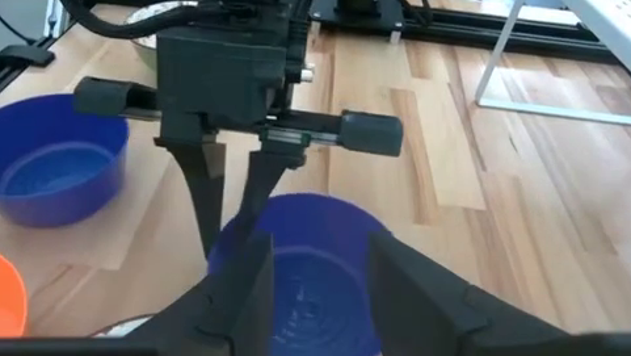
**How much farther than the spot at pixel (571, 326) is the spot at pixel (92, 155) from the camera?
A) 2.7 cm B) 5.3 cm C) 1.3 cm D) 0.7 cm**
B

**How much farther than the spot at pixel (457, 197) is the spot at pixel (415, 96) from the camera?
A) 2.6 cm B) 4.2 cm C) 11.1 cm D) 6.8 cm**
C

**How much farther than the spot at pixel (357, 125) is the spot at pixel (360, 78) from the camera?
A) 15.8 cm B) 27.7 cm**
B

